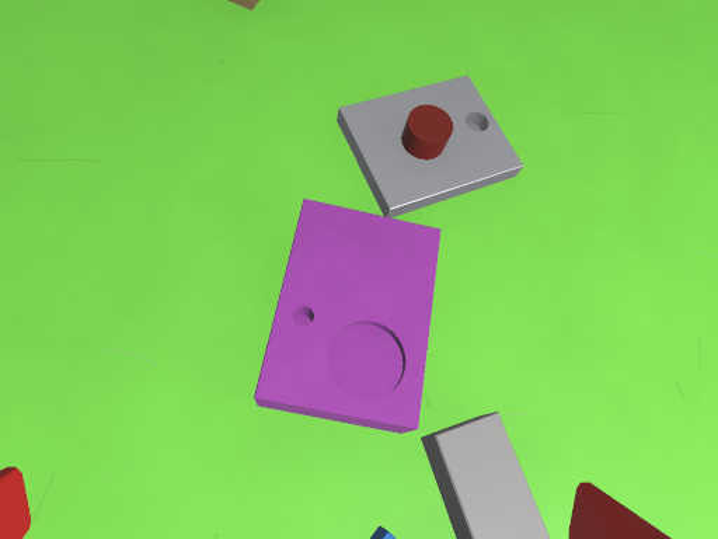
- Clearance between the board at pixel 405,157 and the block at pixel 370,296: 16mm
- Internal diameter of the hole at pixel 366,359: 34mm
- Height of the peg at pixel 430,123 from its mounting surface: 15mm
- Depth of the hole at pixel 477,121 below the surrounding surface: 10mm
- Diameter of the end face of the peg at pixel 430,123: 26mm
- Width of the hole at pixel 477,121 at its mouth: 14mm
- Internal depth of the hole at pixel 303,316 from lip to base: 14mm
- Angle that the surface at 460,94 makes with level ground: 0 deg
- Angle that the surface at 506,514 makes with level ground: 0 deg
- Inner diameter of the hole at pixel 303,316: 9mm
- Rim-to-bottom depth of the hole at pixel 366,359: 6mm
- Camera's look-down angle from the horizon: 66 deg
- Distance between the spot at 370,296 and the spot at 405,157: 96mm
